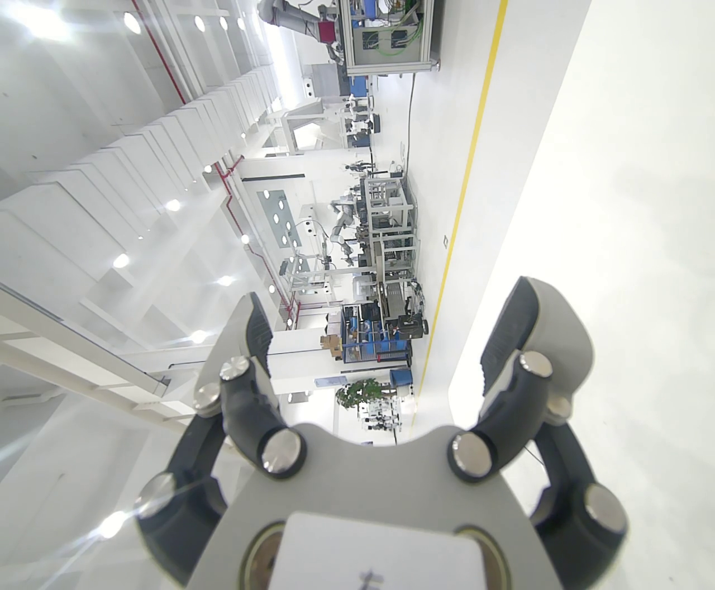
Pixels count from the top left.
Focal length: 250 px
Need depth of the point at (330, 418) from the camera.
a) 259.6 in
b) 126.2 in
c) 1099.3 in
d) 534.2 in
a
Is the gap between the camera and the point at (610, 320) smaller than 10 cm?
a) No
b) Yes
a
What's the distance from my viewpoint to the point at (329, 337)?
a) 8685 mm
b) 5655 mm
b
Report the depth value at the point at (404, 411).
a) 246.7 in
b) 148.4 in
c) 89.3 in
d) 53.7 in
a
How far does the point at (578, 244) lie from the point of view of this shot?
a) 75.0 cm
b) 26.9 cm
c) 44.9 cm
b
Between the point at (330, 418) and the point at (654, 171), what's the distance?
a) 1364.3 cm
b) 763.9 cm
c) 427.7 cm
b
